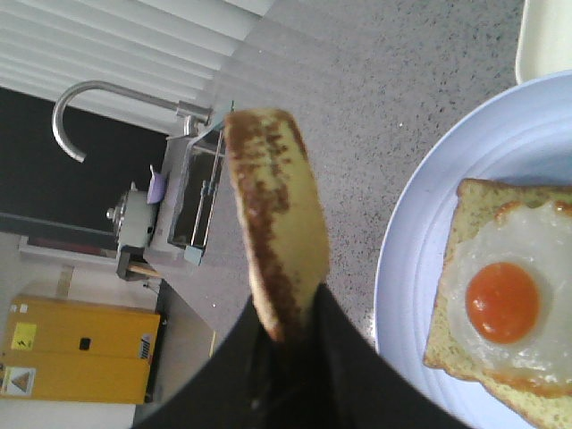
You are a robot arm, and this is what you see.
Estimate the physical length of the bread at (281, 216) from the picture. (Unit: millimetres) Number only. 55
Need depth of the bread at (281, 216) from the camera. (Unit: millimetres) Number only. 95
